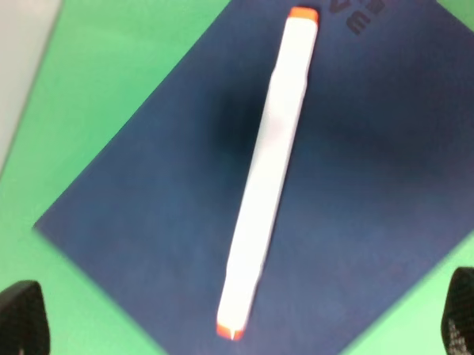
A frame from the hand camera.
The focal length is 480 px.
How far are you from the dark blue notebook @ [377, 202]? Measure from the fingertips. around 140 millimetres
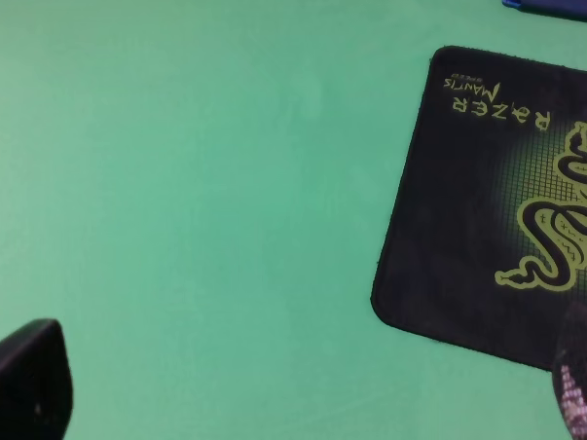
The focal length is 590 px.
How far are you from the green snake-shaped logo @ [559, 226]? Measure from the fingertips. around 324 millimetres
